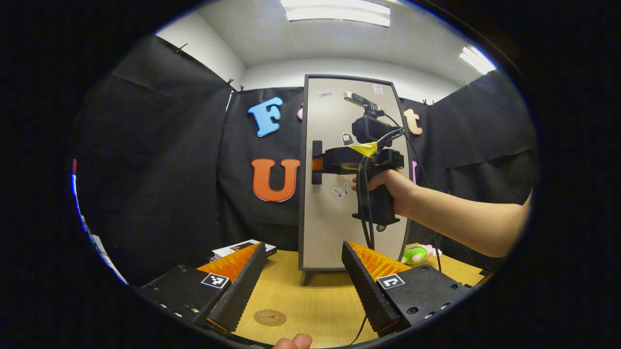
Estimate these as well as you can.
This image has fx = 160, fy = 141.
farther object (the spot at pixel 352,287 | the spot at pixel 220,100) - The spot at pixel 220,100
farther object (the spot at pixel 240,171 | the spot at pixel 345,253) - The spot at pixel 240,171
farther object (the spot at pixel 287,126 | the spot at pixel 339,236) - The spot at pixel 287,126
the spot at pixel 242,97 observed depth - 104.3 cm
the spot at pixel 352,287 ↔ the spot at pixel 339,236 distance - 30.5 cm
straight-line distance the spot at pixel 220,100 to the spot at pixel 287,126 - 58.6 cm
